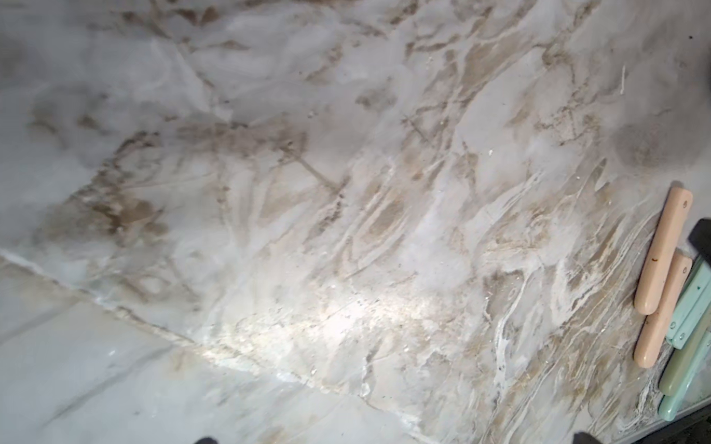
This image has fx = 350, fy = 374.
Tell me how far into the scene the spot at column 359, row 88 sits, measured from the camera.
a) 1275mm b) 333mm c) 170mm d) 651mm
c
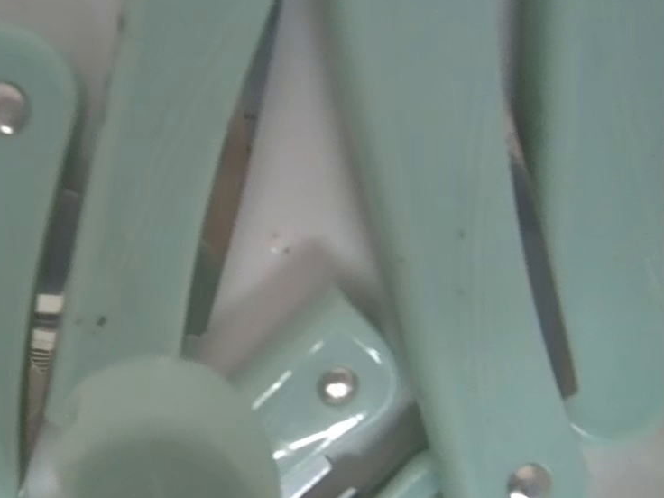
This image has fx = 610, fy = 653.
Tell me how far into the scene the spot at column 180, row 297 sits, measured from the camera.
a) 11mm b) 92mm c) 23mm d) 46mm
b
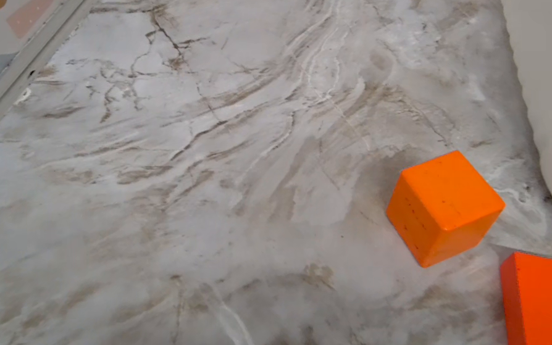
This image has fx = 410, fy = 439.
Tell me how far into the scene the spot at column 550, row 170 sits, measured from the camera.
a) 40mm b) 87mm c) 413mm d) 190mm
d
